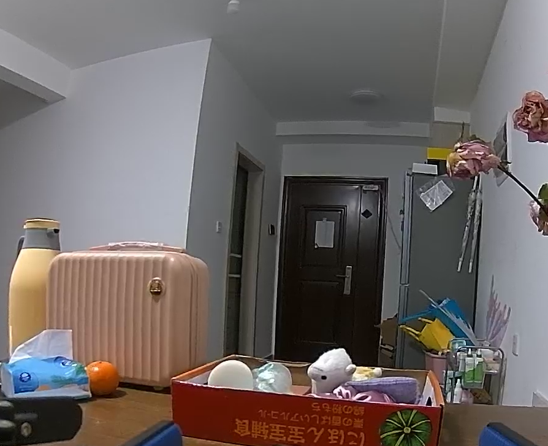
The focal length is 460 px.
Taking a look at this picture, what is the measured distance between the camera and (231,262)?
4.194 metres

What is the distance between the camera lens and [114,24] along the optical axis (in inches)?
119.43

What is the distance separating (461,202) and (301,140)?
252.6cm

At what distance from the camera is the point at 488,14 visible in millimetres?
2343

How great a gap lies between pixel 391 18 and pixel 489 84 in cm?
80.0

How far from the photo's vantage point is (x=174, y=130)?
10.723 feet

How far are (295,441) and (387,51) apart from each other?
3370mm

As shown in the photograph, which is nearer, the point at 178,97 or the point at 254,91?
the point at 178,97

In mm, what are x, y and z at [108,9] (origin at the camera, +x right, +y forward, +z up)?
(-1187, 2836, 1551)

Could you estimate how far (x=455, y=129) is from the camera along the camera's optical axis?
3.826m

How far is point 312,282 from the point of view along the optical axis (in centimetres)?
513.3

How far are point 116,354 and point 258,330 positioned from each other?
4.004 metres

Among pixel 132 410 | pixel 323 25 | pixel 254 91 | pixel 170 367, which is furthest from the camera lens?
pixel 254 91

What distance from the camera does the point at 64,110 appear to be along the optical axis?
362.9 cm

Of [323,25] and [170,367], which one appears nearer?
[170,367]

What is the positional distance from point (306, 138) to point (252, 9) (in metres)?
2.437

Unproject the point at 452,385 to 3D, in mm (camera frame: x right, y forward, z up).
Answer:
(919, 2114, -819)

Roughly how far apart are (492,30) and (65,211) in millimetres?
3357

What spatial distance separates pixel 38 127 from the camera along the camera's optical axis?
3693 millimetres

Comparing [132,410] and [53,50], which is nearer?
[132,410]

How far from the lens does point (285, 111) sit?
15.854 ft

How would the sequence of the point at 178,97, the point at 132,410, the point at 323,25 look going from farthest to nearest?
the point at 178,97
the point at 323,25
the point at 132,410

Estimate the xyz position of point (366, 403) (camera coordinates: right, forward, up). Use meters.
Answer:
(0.100, 0.463, -0.196)
